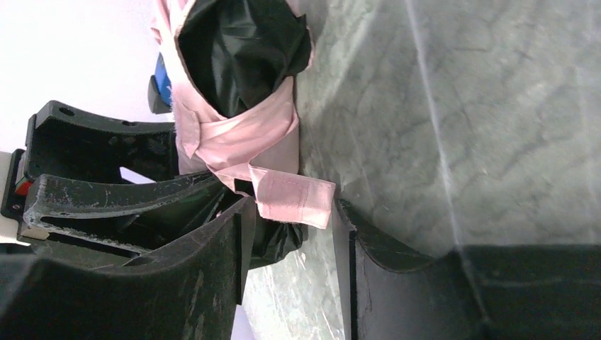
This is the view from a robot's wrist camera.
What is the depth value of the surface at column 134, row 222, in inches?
6.1 inches.
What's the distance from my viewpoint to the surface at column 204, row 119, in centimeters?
15.2 centimeters.
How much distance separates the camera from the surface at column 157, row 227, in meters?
0.168 meters.
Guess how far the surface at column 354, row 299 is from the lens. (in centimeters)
9.1 centimeters.
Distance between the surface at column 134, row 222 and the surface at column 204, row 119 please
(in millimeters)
63 millimeters.
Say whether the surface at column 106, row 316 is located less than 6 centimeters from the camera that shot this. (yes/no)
Yes.
